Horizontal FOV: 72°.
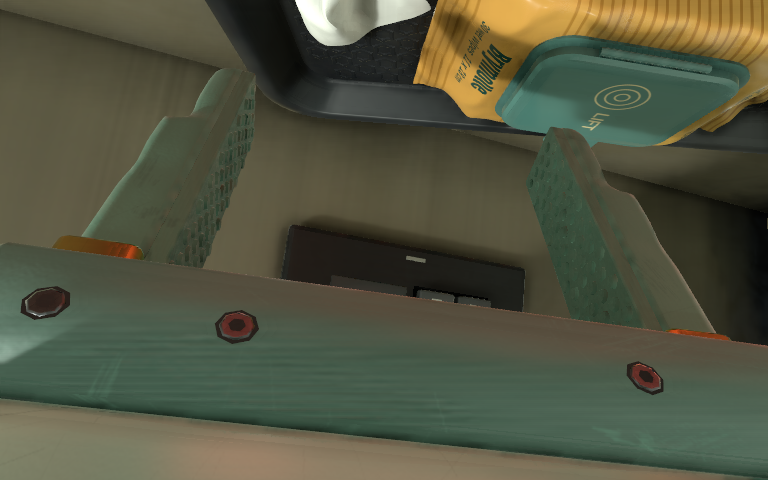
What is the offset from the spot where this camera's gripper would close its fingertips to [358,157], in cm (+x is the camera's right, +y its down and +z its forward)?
(-2.0, -1.9, 16.7)

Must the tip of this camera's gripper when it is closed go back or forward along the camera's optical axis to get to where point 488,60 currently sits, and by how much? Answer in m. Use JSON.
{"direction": "forward", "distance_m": 0.058}

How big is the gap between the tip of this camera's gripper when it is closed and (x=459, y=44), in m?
0.089

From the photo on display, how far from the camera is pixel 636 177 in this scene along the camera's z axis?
0.379 m

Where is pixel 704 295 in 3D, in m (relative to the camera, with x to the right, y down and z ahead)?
(0.235, 0.041, 0.386)

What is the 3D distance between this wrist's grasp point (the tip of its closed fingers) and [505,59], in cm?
7.5

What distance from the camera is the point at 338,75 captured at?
0.282 meters

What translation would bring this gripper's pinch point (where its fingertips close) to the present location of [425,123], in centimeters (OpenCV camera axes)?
(1.8, -3.3, 13.7)

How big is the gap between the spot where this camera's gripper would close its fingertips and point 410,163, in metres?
0.178

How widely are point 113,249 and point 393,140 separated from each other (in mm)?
260

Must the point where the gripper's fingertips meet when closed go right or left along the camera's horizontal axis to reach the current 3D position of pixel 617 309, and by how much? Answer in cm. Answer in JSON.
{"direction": "right", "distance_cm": 4.0}

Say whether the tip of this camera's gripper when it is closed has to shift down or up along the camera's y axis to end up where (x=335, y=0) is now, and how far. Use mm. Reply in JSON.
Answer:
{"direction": "up", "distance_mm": 54}

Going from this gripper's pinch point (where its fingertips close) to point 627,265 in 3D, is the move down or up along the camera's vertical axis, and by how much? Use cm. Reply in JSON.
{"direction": "down", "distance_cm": 3.6}

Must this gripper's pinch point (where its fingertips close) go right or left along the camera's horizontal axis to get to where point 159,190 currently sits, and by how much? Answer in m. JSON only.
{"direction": "left", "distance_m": 0.045}

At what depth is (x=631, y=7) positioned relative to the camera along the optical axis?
173mm

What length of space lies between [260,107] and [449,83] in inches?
4.59

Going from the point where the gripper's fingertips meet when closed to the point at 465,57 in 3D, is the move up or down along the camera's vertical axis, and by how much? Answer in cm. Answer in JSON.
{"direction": "up", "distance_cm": 4.6}

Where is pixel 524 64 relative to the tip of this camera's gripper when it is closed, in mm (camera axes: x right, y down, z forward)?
(49, -36, 50)

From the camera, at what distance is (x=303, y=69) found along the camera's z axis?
27.9cm

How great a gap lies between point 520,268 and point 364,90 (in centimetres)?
14.5
